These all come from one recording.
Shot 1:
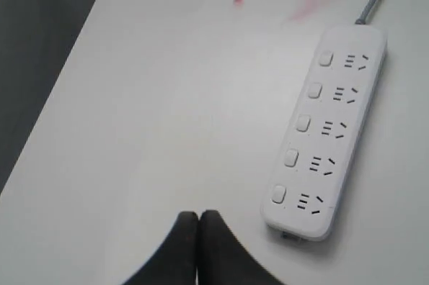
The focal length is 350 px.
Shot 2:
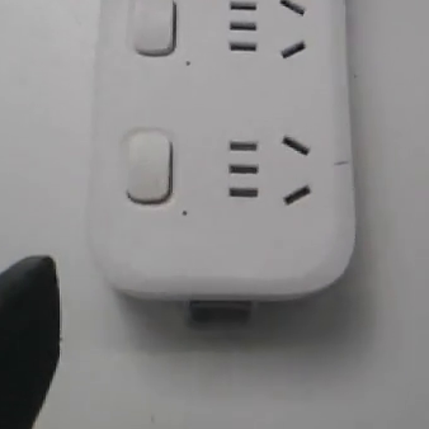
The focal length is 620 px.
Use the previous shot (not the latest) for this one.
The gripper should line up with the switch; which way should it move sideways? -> right
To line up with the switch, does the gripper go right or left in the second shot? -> left
